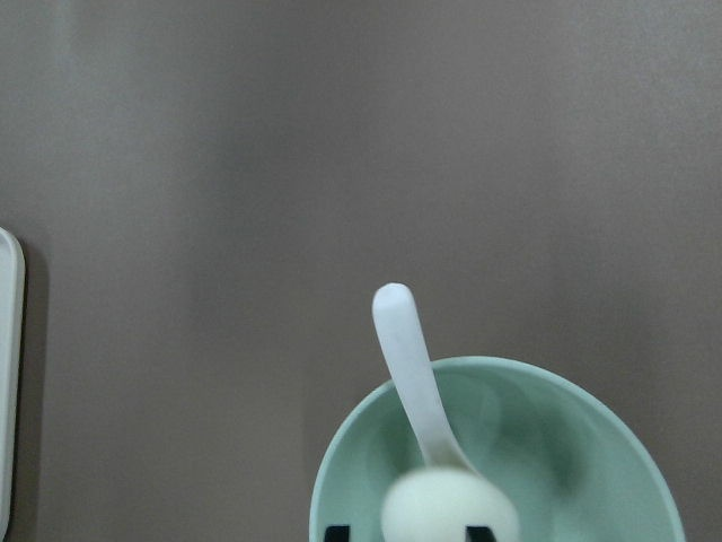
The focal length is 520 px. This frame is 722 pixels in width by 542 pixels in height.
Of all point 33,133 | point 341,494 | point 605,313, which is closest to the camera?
point 341,494

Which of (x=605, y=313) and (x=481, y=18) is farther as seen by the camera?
(x=481, y=18)

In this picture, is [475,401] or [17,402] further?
[17,402]

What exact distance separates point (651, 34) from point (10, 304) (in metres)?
0.416

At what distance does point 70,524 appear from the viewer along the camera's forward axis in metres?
0.303

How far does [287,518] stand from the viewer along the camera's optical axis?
0.269 meters

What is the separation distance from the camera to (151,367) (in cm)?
30.9

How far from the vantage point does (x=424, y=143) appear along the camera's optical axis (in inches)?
11.31

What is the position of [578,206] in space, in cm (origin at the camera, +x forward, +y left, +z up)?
(25.8, -10.7, 3.1)

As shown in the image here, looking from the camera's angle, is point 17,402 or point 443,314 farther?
point 17,402

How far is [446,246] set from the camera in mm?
273

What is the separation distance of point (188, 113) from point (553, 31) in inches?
8.82

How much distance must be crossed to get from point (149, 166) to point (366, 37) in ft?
0.524

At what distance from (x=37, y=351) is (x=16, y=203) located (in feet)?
0.358

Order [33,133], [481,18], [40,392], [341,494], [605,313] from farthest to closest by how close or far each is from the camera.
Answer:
[33,133]
[40,392]
[481,18]
[605,313]
[341,494]

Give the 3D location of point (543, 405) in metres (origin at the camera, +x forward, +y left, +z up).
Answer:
(0.220, -0.076, -0.058)

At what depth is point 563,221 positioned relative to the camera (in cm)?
25.9

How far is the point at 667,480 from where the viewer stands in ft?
0.741

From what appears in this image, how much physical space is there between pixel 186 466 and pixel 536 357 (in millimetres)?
197

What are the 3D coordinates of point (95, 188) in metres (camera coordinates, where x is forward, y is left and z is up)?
(0.348, 0.178, 0.054)

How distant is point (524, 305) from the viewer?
256mm

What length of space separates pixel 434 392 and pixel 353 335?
0.067 m

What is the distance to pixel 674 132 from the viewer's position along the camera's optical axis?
0.252 m
